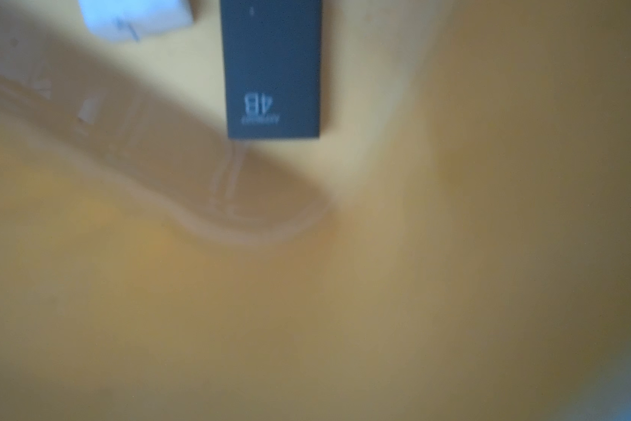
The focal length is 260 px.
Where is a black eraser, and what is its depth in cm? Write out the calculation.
Pixel: (269, 21)
Edges: (224, 64), (320, 64)
Size in the image = 320 - 224 = 96 px
True size ≈ 2.4 cm
Distance from the camera = focal length × true size / size in the image = 260 × 2.4 / 96 = 6.5 cm
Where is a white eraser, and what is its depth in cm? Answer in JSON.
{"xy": [121, 14], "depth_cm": 6.1}
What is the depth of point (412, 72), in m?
0.070
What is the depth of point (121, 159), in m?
0.078
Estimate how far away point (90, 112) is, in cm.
7.5
